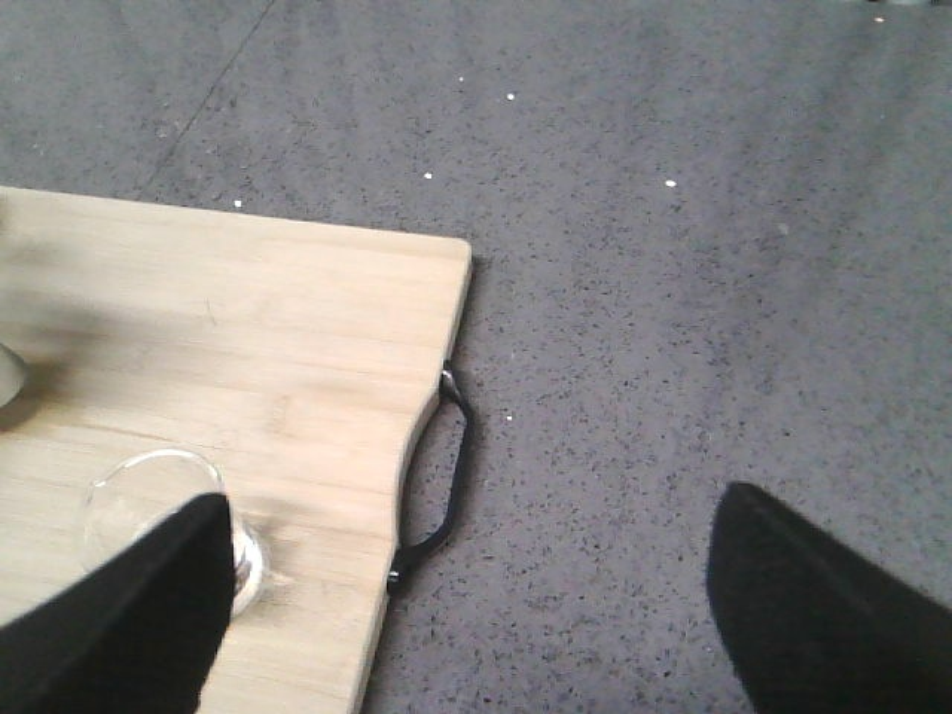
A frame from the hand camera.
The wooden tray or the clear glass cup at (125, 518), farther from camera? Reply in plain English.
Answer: As for the wooden tray and the clear glass cup at (125, 518), the farther away is the wooden tray.
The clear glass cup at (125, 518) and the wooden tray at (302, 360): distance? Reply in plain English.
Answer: The clear glass cup at (125, 518) and the wooden tray at (302, 360) sit about 0.102 metres from each other.
